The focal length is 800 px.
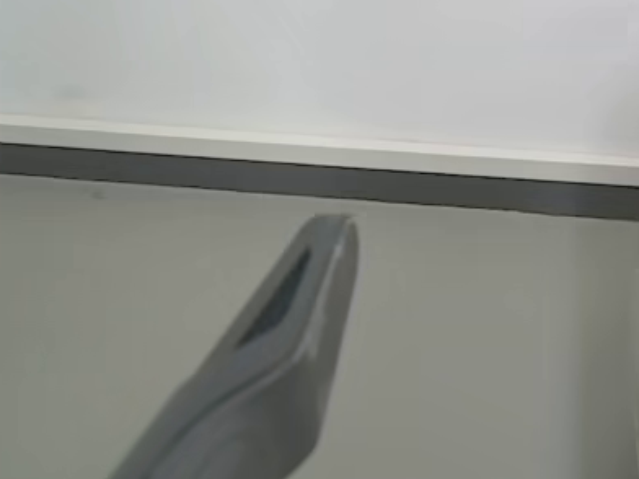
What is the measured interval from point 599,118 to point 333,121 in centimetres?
24.8

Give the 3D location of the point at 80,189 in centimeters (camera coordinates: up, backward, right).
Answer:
(5.2, -88.2, -23.3)

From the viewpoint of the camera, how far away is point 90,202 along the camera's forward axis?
864mm

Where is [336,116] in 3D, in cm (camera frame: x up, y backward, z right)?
(11.5, -75.8, 1.6)

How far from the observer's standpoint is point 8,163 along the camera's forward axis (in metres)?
0.895

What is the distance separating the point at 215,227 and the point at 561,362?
1.183ft

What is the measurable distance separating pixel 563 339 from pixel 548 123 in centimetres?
19.7

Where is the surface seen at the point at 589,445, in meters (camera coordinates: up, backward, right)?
(-0.154, -0.574, 0.196)

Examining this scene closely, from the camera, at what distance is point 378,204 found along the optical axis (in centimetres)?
81.0

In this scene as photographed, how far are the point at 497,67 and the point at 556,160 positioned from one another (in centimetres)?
10.9

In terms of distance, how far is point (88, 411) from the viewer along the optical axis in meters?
0.666

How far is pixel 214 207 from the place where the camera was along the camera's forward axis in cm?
83.9

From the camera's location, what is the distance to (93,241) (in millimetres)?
820

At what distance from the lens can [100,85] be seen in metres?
0.807

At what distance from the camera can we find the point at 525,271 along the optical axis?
0.716 meters

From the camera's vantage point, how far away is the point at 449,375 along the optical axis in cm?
64.0
